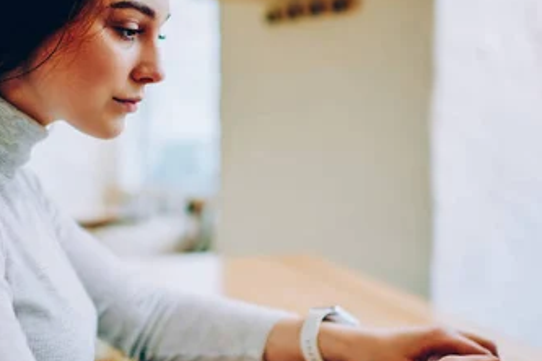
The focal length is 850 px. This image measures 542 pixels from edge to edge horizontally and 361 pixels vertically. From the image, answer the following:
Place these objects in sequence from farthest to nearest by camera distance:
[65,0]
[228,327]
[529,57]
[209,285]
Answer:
[529,57] → [209,285] → [228,327] → [65,0]

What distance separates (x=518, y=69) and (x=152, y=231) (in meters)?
3.32

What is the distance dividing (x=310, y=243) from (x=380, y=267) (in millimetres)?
368

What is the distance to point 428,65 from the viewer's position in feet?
6.30

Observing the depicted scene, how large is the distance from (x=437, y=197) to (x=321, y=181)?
526 millimetres

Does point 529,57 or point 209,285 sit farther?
point 529,57

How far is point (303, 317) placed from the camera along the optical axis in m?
1.14

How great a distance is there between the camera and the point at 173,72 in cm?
593

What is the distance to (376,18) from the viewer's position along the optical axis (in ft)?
6.94

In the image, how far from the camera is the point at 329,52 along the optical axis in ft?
7.67

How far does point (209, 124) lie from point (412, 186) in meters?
4.20

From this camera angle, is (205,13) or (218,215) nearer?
(218,215)

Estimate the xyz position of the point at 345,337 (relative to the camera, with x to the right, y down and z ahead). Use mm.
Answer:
(96, 201, 1084)

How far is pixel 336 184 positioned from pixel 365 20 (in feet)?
1.49

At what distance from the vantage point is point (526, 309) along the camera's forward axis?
202 cm

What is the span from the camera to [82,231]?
1.21 m

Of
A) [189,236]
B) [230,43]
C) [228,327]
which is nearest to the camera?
[228,327]

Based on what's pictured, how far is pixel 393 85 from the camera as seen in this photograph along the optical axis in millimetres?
2063

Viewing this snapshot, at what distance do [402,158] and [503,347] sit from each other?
860 mm

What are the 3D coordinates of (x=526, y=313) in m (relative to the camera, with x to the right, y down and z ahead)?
(0.61, 0.32, 2.02)

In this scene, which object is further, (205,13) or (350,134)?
(205,13)

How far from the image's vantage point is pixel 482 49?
1920 millimetres

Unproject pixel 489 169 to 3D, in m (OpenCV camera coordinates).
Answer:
(0.50, -0.02, 1.96)
